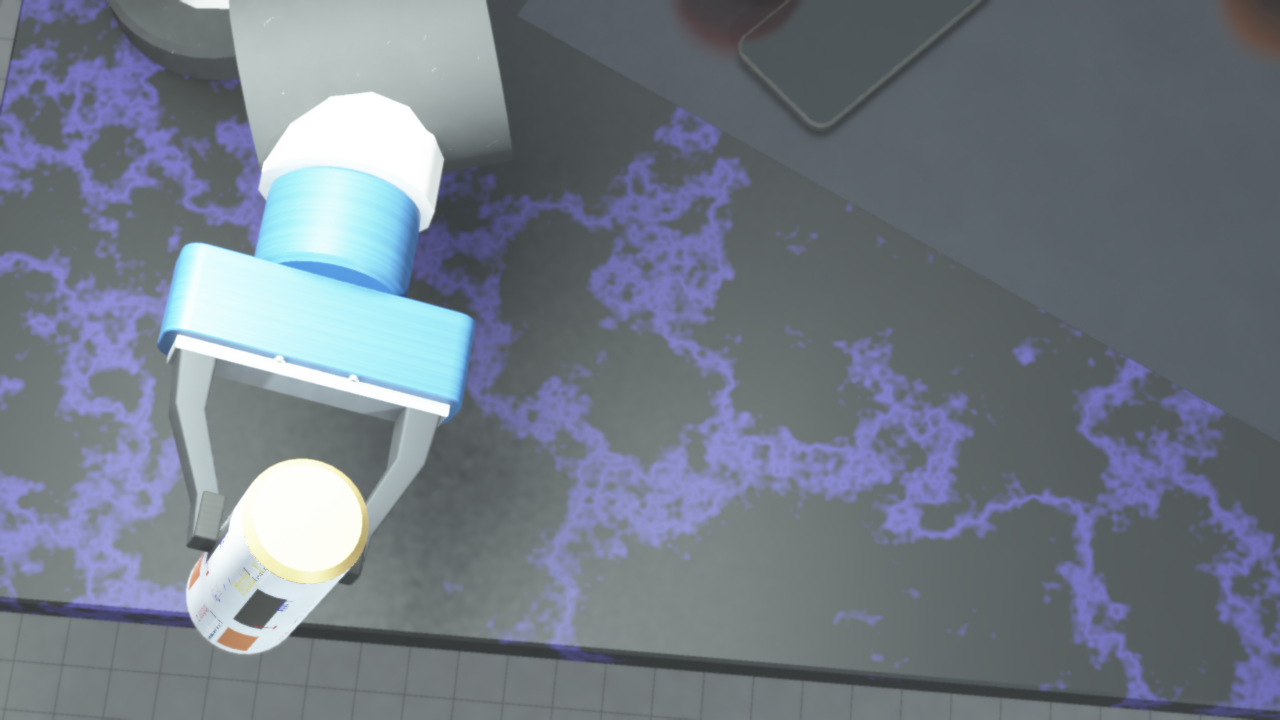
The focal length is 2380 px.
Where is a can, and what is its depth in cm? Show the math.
Location: (277, 556)
Edges: (229, 517), (322, 597)
Size in pixels = sqrt((322 - 229)**2 + (597 - 517)**2) = 123 px
Actual size ~ 5.1 cm
Distance from the camera = focal length * actual size / size in pixels = 2380 * 5.1 / 123 = 98.7 cm
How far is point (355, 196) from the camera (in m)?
1.067
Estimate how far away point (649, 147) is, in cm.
136.1
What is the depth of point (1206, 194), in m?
1.348
